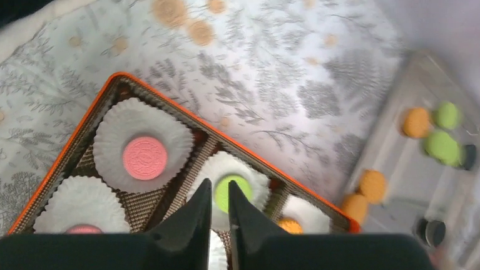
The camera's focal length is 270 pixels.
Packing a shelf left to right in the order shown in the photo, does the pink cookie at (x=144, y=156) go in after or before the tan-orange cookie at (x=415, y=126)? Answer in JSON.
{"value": "before"}

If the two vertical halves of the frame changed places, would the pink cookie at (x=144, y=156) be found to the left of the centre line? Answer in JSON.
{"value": "no"}

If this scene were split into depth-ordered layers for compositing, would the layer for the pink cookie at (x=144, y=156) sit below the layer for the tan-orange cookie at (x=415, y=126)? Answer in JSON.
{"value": "no"}

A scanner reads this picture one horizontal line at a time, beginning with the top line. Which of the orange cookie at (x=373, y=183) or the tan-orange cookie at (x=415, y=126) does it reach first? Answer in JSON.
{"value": "the tan-orange cookie"}

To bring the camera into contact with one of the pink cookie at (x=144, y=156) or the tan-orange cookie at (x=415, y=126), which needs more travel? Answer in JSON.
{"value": "the tan-orange cookie"}

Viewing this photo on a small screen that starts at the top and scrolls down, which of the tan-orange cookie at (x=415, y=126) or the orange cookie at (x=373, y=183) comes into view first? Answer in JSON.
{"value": "the tan-orange cookie"}

